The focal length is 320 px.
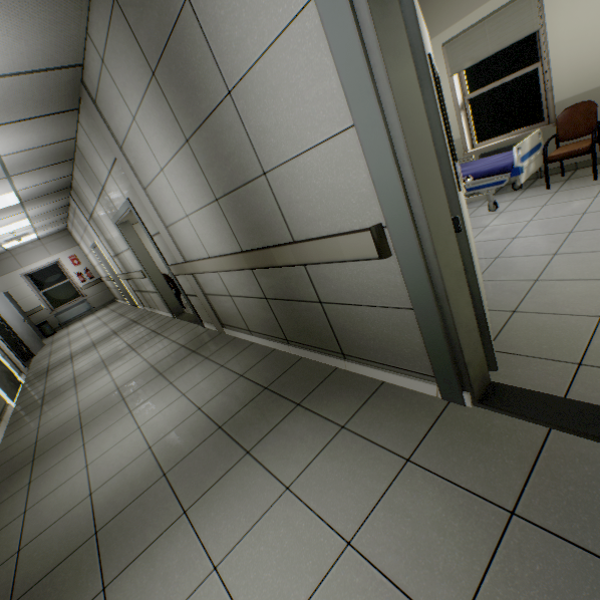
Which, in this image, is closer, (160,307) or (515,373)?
(515,373)

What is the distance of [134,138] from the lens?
132 inches

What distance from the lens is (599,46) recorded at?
4033mm

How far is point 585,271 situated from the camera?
8.20 ft

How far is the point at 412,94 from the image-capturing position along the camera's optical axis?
134 cm

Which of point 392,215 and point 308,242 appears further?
point 308,242

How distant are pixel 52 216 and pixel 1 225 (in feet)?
5.33

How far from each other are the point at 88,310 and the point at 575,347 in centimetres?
1542

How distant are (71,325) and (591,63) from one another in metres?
15.9

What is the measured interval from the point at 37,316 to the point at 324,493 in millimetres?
14851

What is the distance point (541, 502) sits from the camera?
1275mm

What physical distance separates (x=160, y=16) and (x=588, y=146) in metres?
4.88

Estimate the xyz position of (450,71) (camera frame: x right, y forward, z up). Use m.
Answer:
(2.48, 5.29, 3.76)

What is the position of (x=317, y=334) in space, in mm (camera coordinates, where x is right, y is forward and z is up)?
(154, 2727, -296)

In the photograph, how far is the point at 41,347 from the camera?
10250 millimetres

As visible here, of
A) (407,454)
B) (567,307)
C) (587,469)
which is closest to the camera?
(587,469)

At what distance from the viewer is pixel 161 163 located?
10.5 ft

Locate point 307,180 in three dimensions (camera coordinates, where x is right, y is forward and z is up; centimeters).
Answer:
(5, 186, 69)

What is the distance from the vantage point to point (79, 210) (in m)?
8.16

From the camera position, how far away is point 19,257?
1218cm

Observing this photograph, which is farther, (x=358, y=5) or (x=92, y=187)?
(x=92, y=187)

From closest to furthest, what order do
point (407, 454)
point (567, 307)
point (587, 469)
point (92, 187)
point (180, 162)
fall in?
point (587, 469), point (407, 454), point (567, 307), point (180, 162), point (92, 187)

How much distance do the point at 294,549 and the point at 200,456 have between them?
117cm
